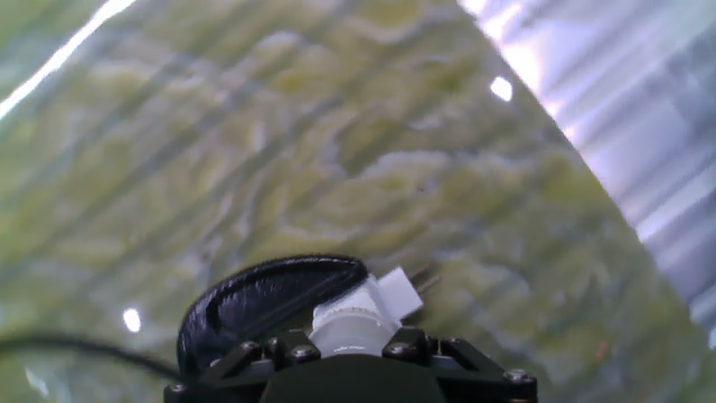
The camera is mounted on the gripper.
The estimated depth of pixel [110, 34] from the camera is 0.33 m.
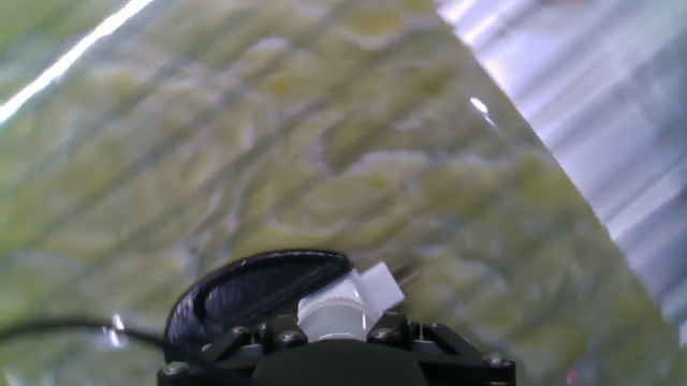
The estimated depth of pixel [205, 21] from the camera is 0.33 m.
